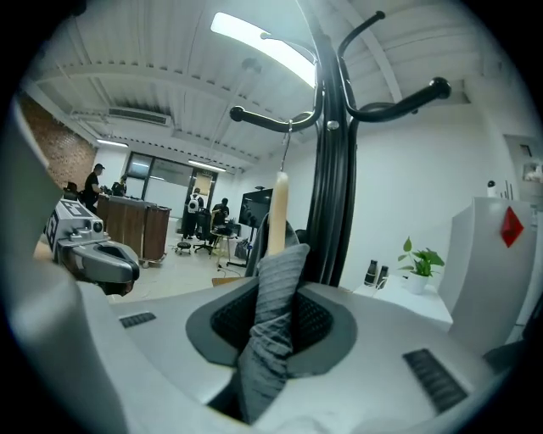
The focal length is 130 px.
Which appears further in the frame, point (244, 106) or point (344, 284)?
point (244, 106)

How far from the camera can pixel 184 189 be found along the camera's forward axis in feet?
13.156

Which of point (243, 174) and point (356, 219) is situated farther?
point (243, 174)

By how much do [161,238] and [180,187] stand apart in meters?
2.905

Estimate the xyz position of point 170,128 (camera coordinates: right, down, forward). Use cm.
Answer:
(-209.4, -181.5, 192.1)

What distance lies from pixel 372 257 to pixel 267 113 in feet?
7.880

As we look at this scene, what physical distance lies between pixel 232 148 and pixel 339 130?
144.89 inches

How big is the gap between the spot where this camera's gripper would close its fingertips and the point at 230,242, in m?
3.071

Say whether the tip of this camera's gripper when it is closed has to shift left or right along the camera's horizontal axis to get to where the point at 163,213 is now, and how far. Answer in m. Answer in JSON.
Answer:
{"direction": "left", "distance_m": 1.754}

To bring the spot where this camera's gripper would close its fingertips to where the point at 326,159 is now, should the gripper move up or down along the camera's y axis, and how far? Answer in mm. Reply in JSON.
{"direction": "up", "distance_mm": 113}

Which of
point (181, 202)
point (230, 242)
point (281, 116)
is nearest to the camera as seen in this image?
point (281, 116)

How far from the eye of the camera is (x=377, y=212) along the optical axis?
107.4cm

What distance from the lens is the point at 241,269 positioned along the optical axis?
2.614 metres

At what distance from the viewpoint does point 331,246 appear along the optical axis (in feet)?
0.371

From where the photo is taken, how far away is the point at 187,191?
159.80 inches

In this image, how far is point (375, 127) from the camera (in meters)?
1.115

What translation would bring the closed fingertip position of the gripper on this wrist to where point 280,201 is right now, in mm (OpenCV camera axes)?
(15, -67, 16)

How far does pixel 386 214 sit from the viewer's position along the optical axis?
0.997 metres

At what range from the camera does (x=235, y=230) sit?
12.271 feet

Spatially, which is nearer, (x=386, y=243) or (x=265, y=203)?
(x=386, y=243)

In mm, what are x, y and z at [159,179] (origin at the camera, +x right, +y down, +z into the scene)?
(-3904, -1272, 3480)

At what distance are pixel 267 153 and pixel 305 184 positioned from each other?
182.5cm

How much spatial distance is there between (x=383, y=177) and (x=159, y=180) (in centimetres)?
567.9

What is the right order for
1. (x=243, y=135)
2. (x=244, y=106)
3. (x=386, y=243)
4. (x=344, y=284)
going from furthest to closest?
(x=243, y=135) → (x=244, y=106) → (x=344, y=284) → (x=386, y=243)

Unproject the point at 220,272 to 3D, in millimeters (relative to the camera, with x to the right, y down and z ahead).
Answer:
(-1003, 1088, 2250)

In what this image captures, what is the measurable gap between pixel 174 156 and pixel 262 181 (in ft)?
10.842

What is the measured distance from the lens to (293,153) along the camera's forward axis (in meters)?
2.298
